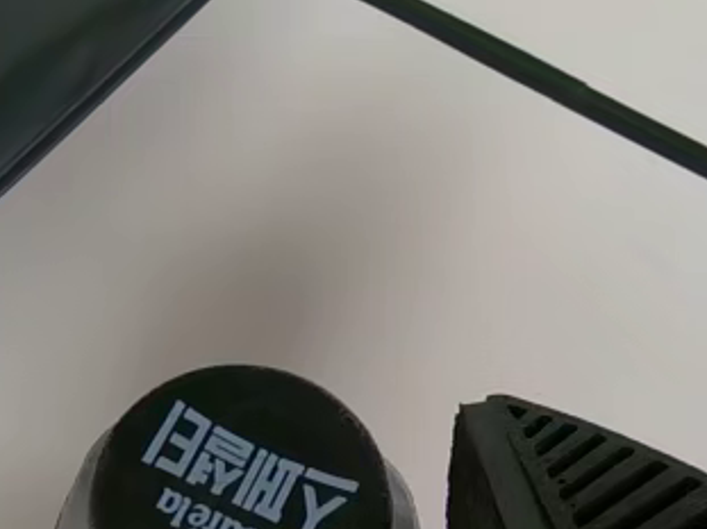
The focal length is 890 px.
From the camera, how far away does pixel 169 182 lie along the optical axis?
339mm

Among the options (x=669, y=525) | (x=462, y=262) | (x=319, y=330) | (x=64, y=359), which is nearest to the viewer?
(x=669, y=525)

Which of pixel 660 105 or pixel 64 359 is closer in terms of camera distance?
pixel 64 359

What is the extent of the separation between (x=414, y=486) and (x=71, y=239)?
5.94 inches

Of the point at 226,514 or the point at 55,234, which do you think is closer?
the point at 226,514

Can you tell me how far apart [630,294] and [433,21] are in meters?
0.152

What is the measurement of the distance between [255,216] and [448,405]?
101 mm

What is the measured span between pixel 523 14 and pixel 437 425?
21.2cm

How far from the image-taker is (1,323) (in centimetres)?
29.5

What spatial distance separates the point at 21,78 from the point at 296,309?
0.128m

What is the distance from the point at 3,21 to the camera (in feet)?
0.948

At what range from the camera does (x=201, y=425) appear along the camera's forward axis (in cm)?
11.5

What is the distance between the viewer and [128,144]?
34.6 cm

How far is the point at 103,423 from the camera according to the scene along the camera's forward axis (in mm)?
281

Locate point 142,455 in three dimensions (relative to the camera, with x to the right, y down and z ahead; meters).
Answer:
(-0.028, 0.025, 0.112)

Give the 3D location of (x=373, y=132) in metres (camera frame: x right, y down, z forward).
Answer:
(0.007, -0.053, 0.369)

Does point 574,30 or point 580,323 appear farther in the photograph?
point 574,30

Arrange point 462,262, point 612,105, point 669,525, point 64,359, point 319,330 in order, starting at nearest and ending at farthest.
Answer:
point 669,525
point 64,359
point 319,330
point 462,262
point 612,105

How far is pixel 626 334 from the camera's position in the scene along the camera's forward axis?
333mm

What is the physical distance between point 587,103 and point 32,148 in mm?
230

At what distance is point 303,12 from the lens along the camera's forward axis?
1.321 feet

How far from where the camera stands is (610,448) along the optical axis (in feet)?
0.349

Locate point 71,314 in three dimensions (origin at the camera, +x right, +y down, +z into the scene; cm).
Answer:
(-9.9, 1.7, 30.1)
